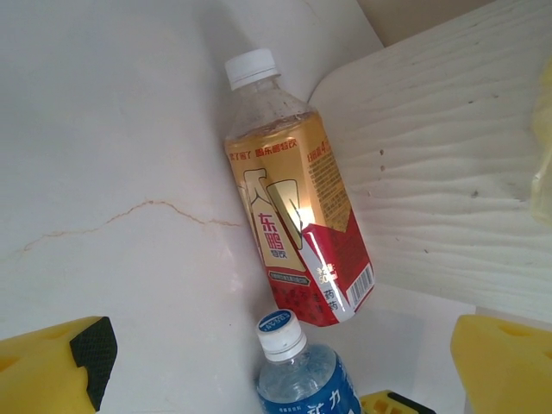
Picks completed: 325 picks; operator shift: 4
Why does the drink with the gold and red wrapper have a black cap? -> Its cap is actually white, not black.
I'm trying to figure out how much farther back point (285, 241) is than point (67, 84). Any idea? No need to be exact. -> Around 4 centimetres.
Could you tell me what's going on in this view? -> Two plastic drink bottles, one with a gold and red wrapper and one with a blue label, are on a pale surface with a thin orange-brown line across it. A white piece with a wavy texture is on the right. Yellow gripper parts show at the lower edges.
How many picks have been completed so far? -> 325 picks
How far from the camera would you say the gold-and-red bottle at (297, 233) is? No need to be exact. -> Around 20 centimetres.
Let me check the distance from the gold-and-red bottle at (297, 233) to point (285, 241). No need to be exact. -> Around 1 centimetre.
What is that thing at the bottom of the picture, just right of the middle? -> A plastic bottle with a blue label
